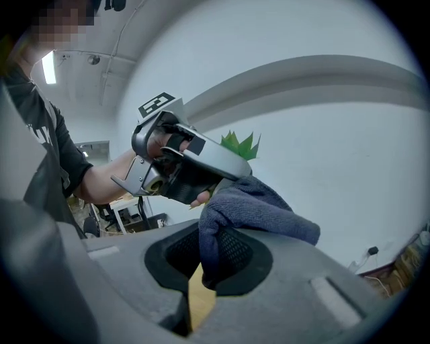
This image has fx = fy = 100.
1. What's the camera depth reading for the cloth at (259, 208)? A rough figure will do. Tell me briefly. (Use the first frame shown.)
Maybe 85mm.
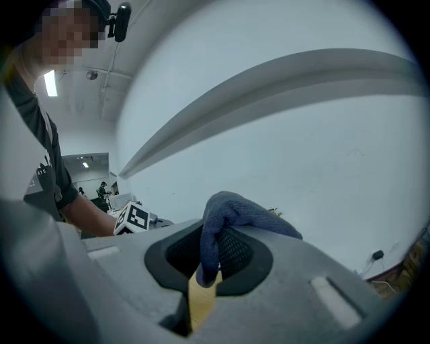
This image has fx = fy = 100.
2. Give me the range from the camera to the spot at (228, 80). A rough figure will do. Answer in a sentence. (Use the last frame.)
It's about 340mm away.
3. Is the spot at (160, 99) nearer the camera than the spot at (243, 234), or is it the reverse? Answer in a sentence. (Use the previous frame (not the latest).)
Pretty sure it's the spot at (243, 234).
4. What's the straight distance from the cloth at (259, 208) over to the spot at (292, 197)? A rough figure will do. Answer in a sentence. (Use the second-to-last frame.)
It comes to 533mm.
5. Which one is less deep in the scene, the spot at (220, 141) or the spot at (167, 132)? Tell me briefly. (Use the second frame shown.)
the spot at (220, 141)
